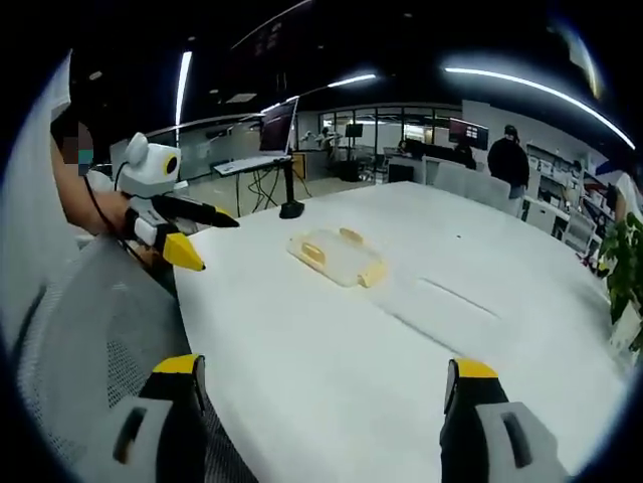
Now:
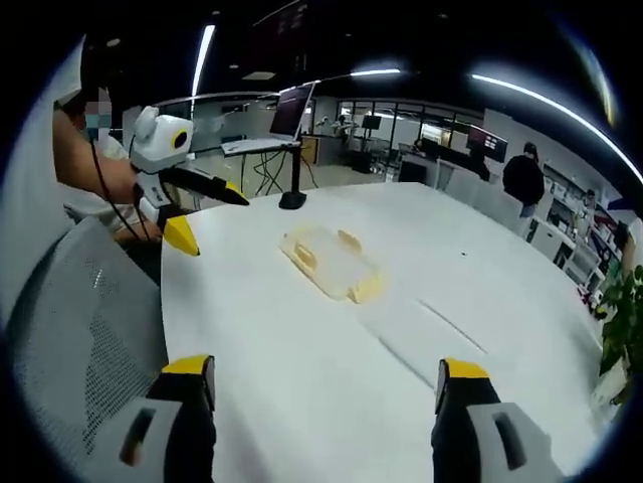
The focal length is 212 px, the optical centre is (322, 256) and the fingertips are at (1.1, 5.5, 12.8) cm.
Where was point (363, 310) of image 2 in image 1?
[373, 292]
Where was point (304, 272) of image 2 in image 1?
[314, 267]
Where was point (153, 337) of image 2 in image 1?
[172, 345]
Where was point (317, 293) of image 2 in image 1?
[329, 284]
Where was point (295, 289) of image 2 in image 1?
[306, 283]
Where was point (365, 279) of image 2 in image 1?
[371, 266]
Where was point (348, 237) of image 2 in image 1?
[350, 233]
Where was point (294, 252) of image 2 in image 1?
[302, 251]
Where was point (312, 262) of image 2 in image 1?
[321, 257]
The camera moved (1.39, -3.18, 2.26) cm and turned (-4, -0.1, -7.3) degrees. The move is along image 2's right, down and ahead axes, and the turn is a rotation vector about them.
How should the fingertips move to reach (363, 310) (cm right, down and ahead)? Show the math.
Same point in image 1: (373, 292)
Lens distortion: small
Without the rotation = (373, 292) rotated by (4, 0.1, 7.3) degrees = (369, 283)
Parallax in y = 283 − 310 = -27 px
Pixels from centre = 283 − 256 = 27 px
Depth = (focal length × move down − pixels from centre × move ahead) / parallax = (212 × (-3.18) − 27 × 2.26) / (-27) = (-674.16 − 61.02) / (-27) = -735.18 / (-27) = 27.2 cm
Right of the camera ≈ 5.4 cm
Down from the camera ≈ 7.1 cm
Offset = (right, down, depth) − fingertips = (5.4, 7.1, 27.2) − (1.1, 5.5, 12.8) = (4.3, 1.6, 14.4) cm
Would closing now pinch that exact spot? no
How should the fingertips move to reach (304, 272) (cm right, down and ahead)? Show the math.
Same point in image 1: (314, 267)
Lens distortion: small
Without the rotation = (314, 267) rotated by (4, 0.1, 7.3) degrees = (314, 251)
Parallax in y = 251 − 272 = -21 px
Pixels from centre = 251 − 256 = -5 px
Depth = (focal length × move down − pixels from centre × move ahead) / parallax = (212 × (-3.18) − (-5) × 2.26) / (-21) = (-674.16 − (-11.3)) / (-21) = -662.86 / (-21) = 31.6 cm
Right of the camera = (x − centre x) × depth / focal length = (304 − 322) × 31.6 / 212 = -2.7 cm
Down from the camera = (y − centre y) × depth / focal length = (272 − 256) × 31.6 / 212 = 2.4 cm
Offset = (right, down, depth) − fingertips = (-2.7, 2.4, 31.6) − (1.1, 5.5, 12.8) = (-3.8, -3.1, 18.8) cm
Would closing now pinch that exact spot? no
